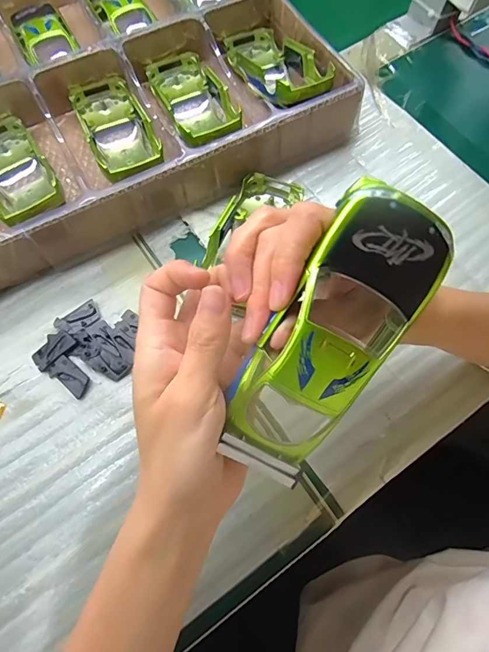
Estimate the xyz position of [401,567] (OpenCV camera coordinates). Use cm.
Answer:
(13.6, 20.9, 34.4)

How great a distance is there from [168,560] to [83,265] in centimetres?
23.5

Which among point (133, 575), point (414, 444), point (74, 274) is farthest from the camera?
point (74, 274)

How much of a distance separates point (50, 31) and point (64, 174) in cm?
13.6

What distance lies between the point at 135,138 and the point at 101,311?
165 millimetres

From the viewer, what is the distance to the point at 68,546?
24.9cm

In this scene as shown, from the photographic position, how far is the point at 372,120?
379 millimetres

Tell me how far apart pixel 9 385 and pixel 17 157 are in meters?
0.21

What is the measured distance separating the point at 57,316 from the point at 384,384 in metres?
0.25

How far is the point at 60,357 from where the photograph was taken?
292 millimetres

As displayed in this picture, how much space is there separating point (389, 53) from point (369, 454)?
408 mm

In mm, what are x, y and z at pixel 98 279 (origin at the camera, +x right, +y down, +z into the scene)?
(-118, -38, 321)

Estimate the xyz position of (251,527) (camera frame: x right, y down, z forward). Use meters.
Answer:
(0.005, 0.133, 0.262)

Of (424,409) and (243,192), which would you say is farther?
(243,192)

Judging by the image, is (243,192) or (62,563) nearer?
(62,563)

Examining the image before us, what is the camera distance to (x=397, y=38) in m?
0.42

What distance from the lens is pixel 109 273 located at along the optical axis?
12.70 inches

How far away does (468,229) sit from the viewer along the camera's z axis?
0.33 m

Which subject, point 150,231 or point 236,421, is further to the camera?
point 150,231

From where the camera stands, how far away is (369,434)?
280mm

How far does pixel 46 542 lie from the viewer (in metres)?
0.25

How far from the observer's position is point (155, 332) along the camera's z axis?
7.27 inches

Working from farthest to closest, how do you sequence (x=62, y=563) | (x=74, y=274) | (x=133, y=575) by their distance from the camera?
(x=74, y=274)
(x=62, y=563)
(x=133, y=575)
